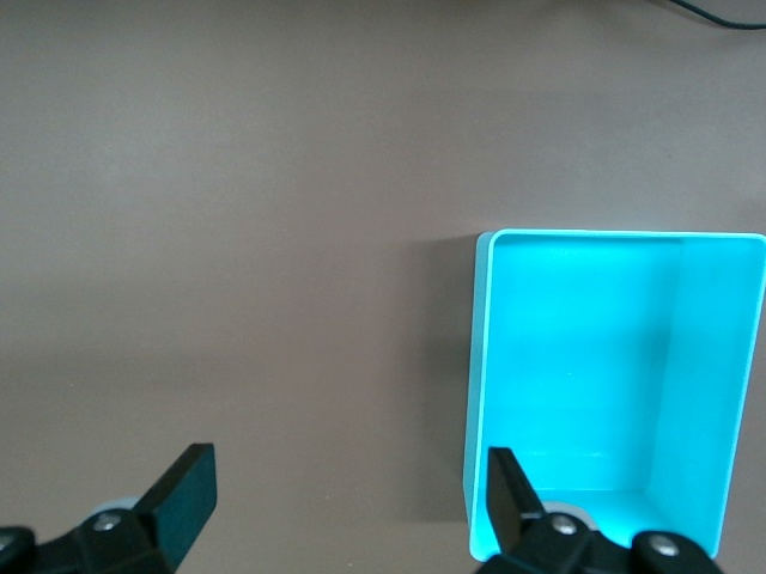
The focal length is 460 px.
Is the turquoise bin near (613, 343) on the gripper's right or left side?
Right
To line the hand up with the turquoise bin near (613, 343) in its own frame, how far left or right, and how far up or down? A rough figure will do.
Right by 26 centimetres, down by 4 centimetres
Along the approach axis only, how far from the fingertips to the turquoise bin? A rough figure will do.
Approximately 34 centimetres
